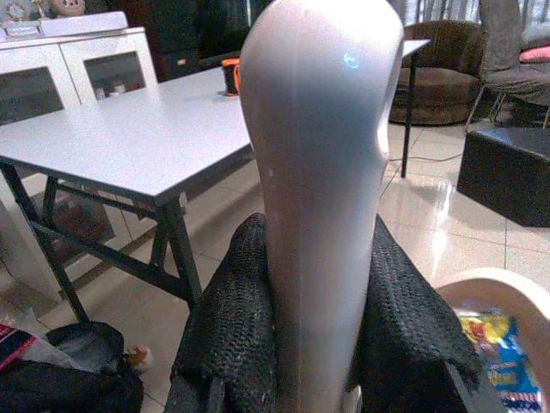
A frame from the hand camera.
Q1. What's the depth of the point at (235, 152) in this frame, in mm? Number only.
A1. 520

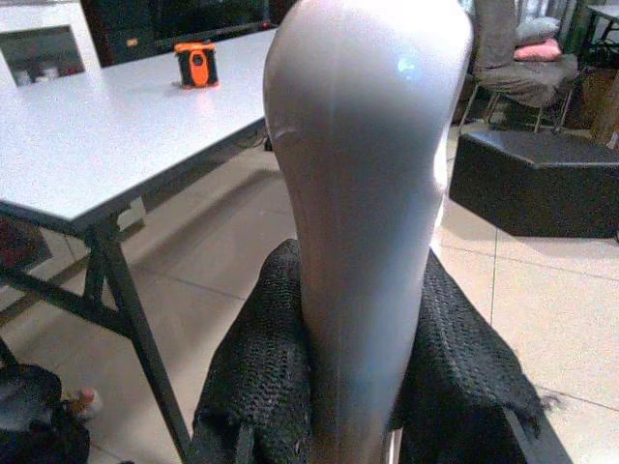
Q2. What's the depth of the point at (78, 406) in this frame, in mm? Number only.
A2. 832

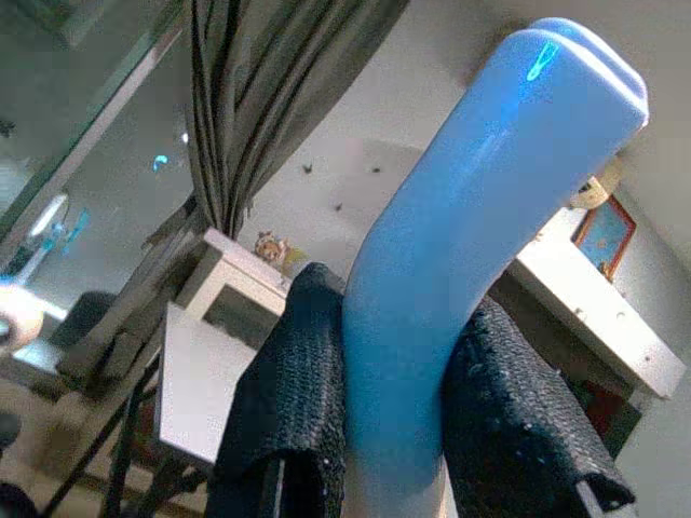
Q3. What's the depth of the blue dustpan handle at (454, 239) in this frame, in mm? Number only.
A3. 67

